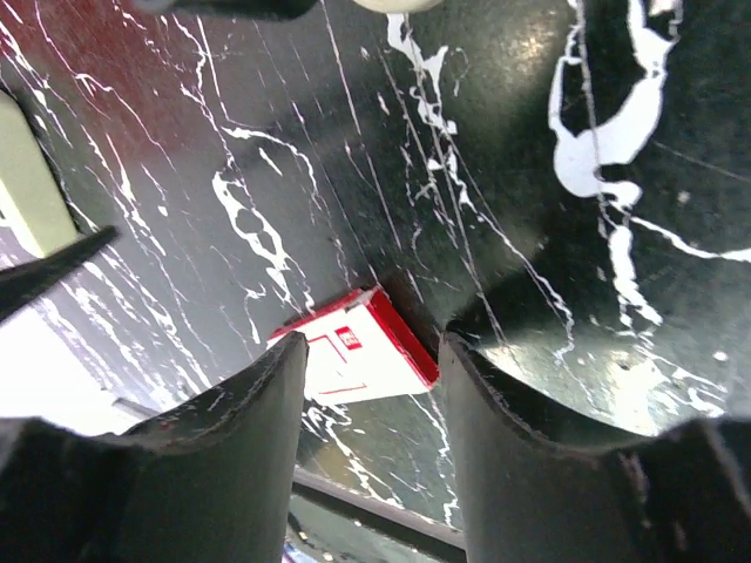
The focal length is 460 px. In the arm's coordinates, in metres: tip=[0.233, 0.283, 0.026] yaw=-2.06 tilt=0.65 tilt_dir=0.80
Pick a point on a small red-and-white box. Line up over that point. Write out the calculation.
Small red-and-white box: pixel (366, 357)
Where the gripper would land: (386, 334)
Offset right in the picture ≈ -0.008 m
Offset up in the picture ≈ -0.015 m
Picture right, in the arm's axes = (cos(yaw), sin(yaw)) = (cos(-2.06), sin(-2.06)) = (-0.470, -0.883)
Picture up, in the arm's axes = (-sin(yaw), cos(yaw)) = (0.883, -0.470)
Move = offset right * picture right + offset up * picture up = -0.008 * (-0.470, -0.883) + (-0.015) * (0.883, -0.470) = (-0.009, 0.014) m
New position = tip + move = (0.233, 0.283) + (-0.009, 0.014) = (0.224, 0.297) m
Distance to move = sqrt((-0.009)^2 + 0.014^2) = 0.017 m
Lined up before moving (within 0.02 m)? 0.017 < 0.02, so yes
